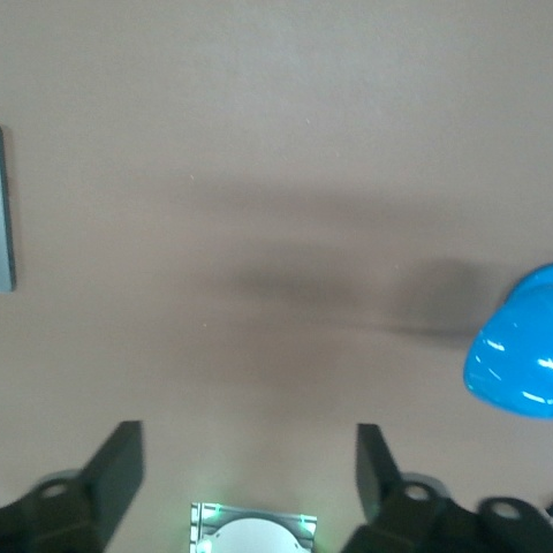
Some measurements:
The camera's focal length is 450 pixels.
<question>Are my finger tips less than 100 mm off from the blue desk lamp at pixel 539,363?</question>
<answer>no</answer>
